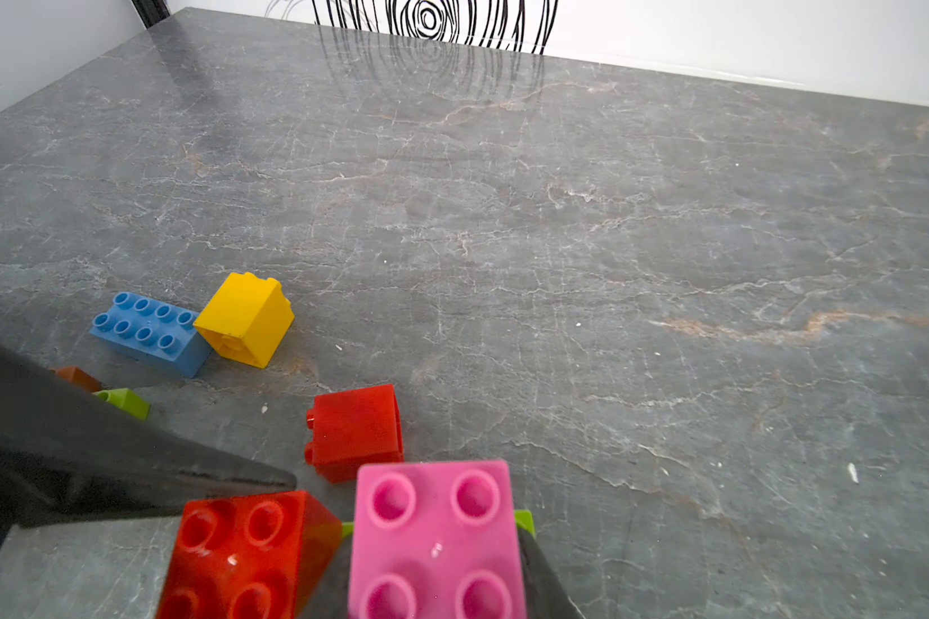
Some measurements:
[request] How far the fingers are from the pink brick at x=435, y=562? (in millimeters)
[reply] 29 mm
